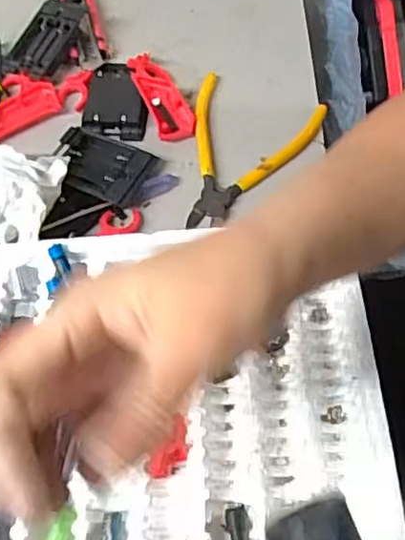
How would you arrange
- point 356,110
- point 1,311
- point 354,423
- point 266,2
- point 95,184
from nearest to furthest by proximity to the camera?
point 354,423 → point 1,311 → point 95,184 → point 266,2 → point 356,110

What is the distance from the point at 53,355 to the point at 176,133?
31.4cm

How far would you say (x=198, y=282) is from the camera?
0.223 metres

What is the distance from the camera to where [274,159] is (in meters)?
0.479

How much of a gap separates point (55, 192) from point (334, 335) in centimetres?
22.0

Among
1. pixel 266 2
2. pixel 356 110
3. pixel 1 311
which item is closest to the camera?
pixel 1 311

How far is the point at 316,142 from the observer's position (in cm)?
48.9

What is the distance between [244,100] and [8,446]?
378mm

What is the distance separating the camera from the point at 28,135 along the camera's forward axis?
0.516 meters

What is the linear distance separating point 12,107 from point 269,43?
0.771 ft

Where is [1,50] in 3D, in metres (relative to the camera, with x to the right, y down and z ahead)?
(-0.187, -0.206, 0.558)

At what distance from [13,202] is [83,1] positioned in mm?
243

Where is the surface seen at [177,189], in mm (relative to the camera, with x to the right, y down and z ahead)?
(-20, -65, 484)

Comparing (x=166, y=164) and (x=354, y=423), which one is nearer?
(x=354, y=423)

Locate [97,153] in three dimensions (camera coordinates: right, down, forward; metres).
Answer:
(-0.084, -0.096, 0.494)

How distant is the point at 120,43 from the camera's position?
1.805 feet

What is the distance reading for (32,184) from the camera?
430mm

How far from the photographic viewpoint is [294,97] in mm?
509

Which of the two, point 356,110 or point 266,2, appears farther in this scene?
point 356,110

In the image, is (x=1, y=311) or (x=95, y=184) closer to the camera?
(x=1, y=311)

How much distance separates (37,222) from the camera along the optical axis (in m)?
0.426

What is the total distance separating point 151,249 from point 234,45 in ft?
0.769

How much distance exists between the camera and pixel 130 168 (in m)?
0.485
